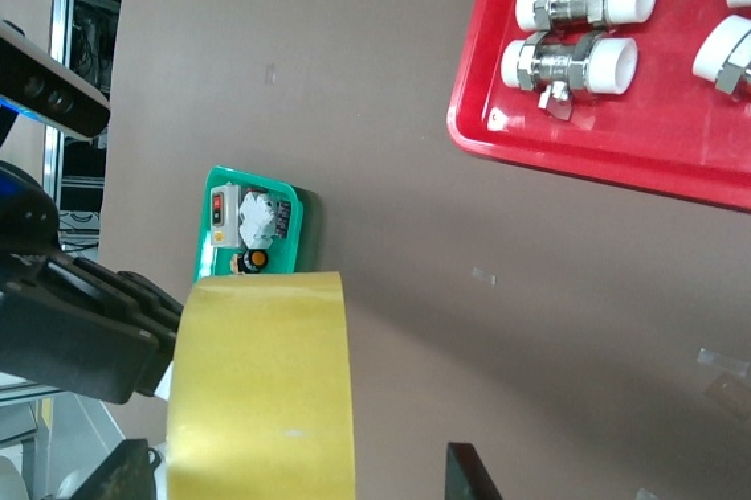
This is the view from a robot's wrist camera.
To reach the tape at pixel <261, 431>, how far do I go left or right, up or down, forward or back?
Left by 13 mm, up by 10 mm and back by 4 mm.

